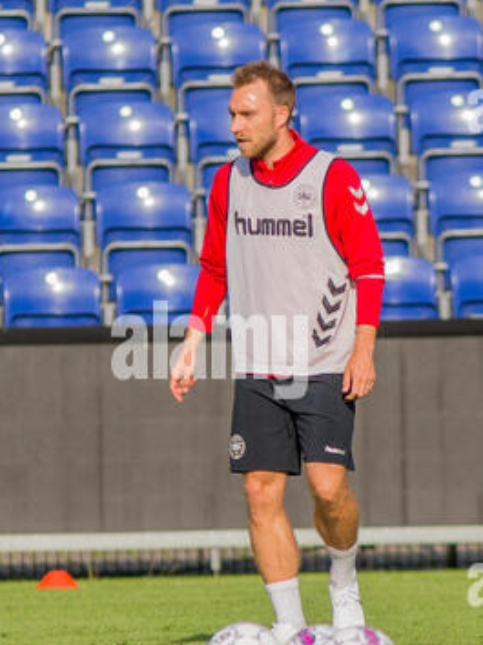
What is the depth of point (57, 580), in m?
11.578
